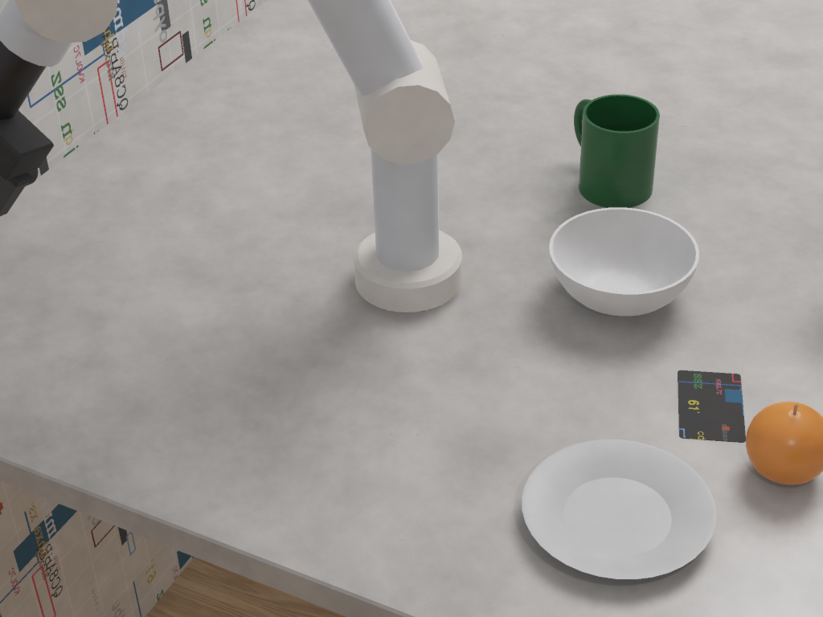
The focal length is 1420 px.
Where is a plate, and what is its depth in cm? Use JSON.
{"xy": [619, 509], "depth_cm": 110.5}
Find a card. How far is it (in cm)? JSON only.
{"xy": [710, 406], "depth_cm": 120.0}
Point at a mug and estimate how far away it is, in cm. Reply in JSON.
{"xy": [616, 154], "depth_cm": 139.8}
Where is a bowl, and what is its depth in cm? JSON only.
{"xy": [623, 259], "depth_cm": 135.2}
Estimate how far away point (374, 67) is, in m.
1.171
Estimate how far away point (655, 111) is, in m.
1.415
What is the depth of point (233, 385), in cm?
123.8
